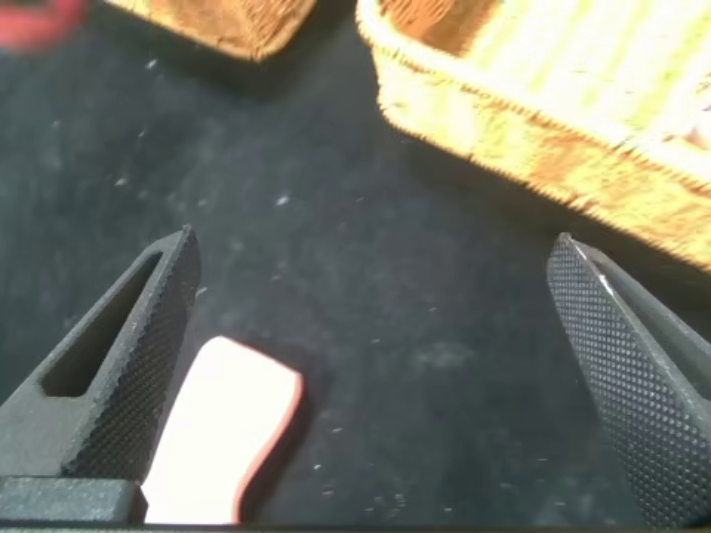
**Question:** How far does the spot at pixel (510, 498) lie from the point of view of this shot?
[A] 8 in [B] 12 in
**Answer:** [A]

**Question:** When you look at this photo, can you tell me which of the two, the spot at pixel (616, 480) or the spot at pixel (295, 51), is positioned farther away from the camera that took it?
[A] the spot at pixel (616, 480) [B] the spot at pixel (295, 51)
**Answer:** [B]

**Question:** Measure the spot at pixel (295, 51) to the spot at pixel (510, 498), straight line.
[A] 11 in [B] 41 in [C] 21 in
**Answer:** [A]

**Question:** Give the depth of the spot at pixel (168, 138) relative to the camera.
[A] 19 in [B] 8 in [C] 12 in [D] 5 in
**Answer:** [C]

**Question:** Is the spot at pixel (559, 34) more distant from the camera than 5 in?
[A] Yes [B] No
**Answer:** [A]

